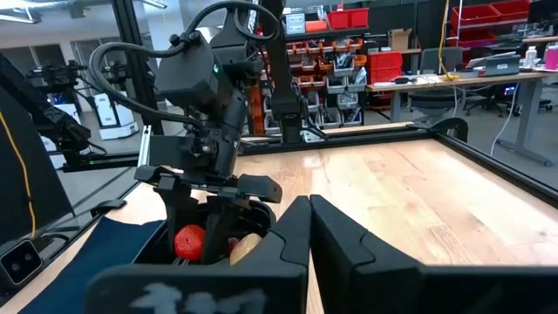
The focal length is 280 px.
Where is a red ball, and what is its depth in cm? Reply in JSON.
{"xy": [188, 239], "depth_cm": 31.0}
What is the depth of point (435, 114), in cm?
273.3
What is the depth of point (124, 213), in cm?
49.9
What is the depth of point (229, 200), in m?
0.299
